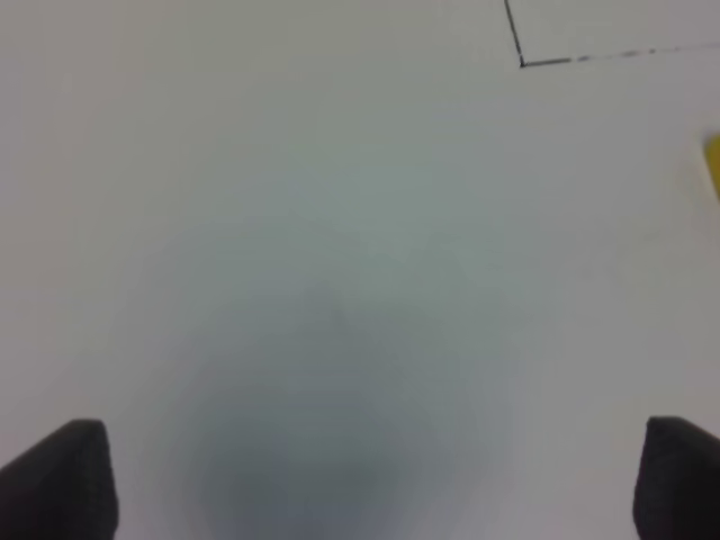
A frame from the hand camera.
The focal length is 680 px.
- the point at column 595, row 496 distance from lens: 38.0 centimeters.
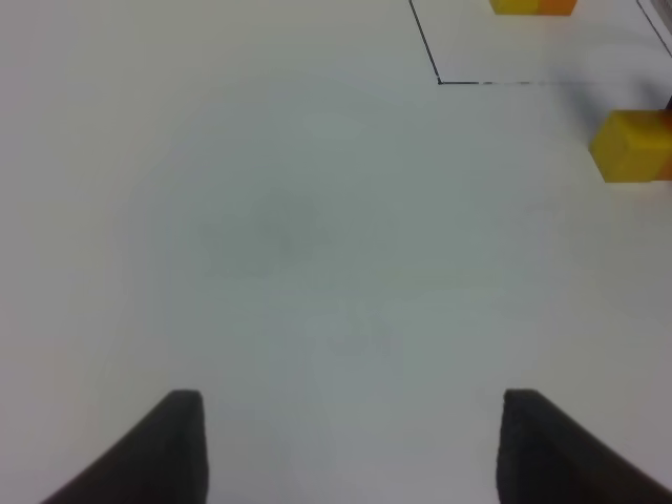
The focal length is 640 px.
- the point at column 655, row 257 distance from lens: 44.6 centimeters.
